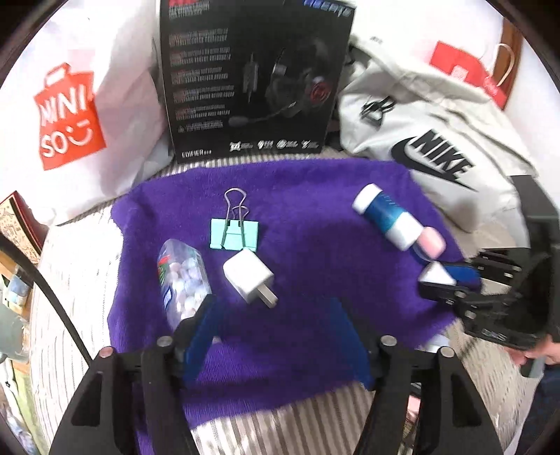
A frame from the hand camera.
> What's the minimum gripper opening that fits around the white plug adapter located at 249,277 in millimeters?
Roughly 29 mm.
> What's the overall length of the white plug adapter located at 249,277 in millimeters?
Roughly 48 mm at its longest.
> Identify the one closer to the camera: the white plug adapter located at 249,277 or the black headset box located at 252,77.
That's the white plug adapter.
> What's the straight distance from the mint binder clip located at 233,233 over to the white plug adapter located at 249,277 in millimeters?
approx 49 mm
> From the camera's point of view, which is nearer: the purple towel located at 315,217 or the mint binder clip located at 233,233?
The mint binder clip.
